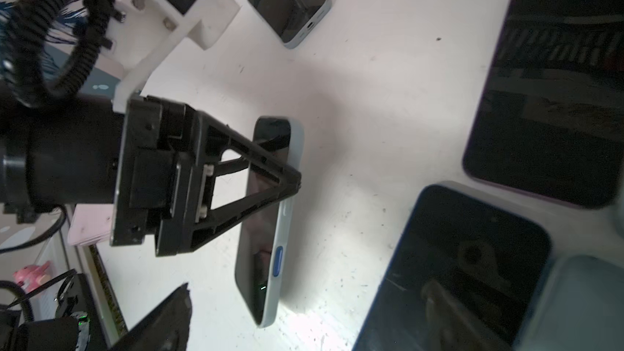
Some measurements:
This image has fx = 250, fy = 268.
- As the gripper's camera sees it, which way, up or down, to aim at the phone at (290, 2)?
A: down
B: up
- B
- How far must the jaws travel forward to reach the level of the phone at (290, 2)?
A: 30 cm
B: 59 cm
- A
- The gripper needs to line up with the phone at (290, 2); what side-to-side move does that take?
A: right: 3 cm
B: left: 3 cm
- B
